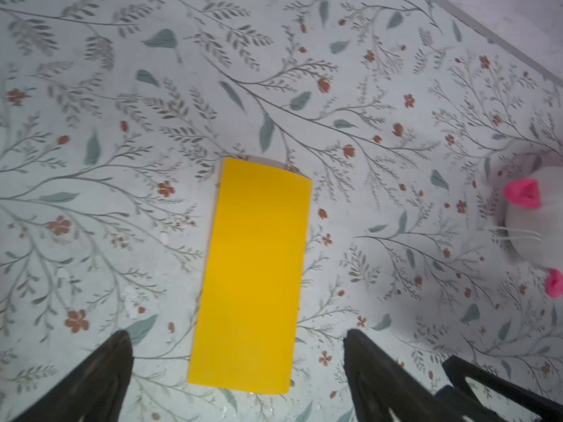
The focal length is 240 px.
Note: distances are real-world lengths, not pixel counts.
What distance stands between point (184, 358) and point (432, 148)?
0.360 m

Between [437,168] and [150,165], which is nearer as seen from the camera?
[150,165]

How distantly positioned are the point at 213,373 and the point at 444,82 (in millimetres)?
420

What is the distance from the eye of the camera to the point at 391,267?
0.297m

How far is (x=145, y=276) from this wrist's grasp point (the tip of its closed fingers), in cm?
14.4

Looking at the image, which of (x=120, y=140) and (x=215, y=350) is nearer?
(x=120, y=140)

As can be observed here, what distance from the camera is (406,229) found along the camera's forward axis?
308 mm

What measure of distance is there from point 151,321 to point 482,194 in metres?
0.422

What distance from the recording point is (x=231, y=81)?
232 millimetres

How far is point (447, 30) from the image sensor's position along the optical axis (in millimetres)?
351

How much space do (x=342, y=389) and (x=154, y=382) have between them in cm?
19.1

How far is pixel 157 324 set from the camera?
0.639 ft

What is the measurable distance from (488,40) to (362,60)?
212mm

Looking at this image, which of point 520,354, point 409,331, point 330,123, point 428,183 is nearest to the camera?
point 330,123

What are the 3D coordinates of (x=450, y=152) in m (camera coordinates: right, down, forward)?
(0.210, -0.070, 0.342)

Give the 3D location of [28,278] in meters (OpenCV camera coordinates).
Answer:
(-0.202, 0.051, 0.157)

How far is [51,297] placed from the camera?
16.3 centimetres

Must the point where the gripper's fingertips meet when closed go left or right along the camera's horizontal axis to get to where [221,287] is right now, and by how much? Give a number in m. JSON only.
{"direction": "left", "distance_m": 0.040}

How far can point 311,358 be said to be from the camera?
9.97 inches

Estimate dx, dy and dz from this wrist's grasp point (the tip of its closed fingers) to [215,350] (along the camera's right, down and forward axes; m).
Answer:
(-0.045, 0.071, 0.120)

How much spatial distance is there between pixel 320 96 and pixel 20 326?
341mm

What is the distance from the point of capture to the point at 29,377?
15.4 centimetres

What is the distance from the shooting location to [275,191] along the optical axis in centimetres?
24.1

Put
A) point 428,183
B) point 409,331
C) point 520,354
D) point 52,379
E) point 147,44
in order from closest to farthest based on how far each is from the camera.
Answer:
point 52,379 → point 147,44 → point 409,331 → point 428,183 → point 520,354

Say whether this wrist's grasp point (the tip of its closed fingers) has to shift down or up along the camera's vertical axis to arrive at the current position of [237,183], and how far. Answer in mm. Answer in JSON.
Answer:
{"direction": "up", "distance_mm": 76}

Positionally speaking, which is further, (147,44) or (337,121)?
(337,121)

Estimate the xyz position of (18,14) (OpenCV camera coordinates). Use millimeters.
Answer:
(-219, -156, 161)
